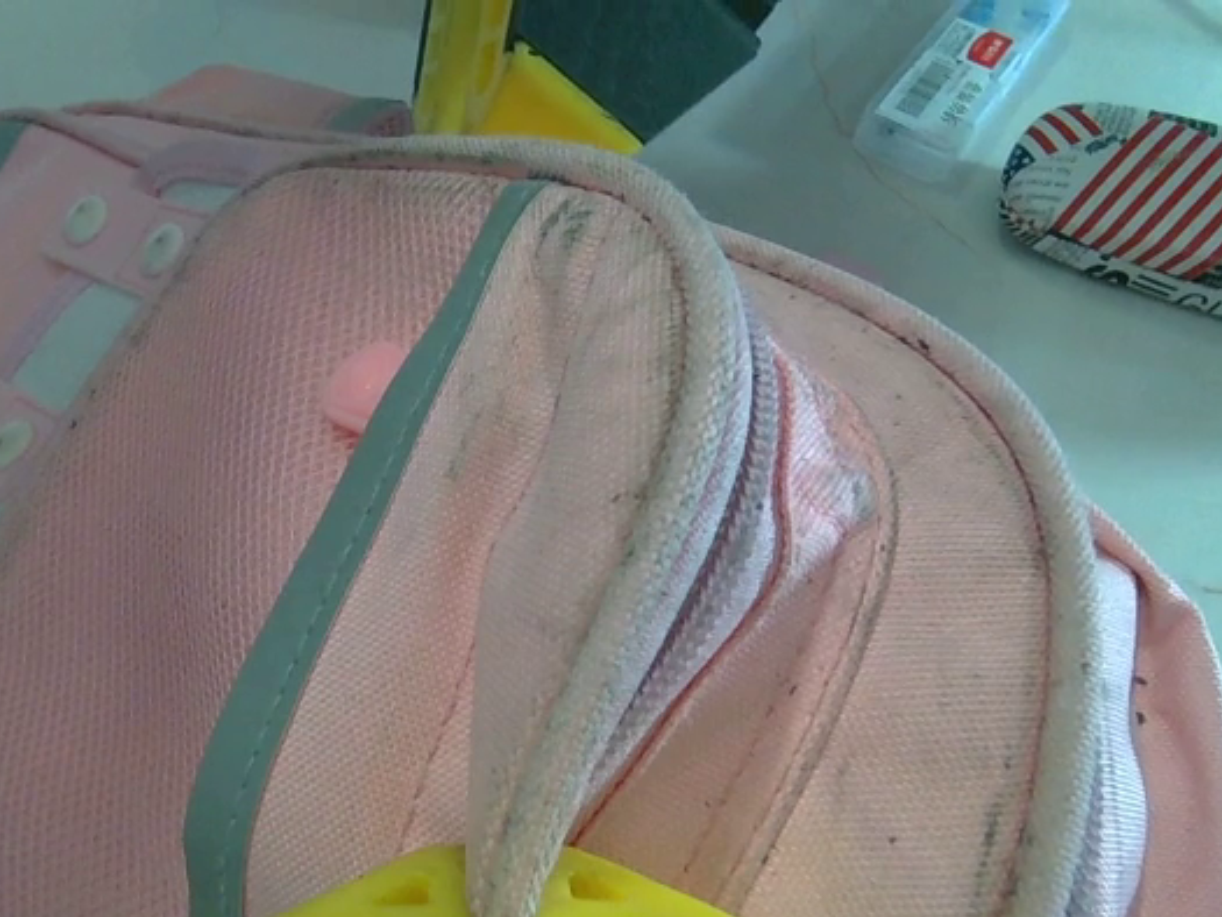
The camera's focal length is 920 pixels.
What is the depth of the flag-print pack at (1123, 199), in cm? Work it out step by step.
Actual span ≈ 6.2 cm
Edges: (1107, 281), (1142, 110)
Span in pixels = sqrt((1142 - 1107)^2 + (281 - 110)^2) = 175 px
Depth = focal length * actual span / span in pixels = 920 * 6.2 / 175 = 32.6 cm
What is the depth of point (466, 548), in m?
0.123
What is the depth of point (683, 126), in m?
0.389
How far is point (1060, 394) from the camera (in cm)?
32.4
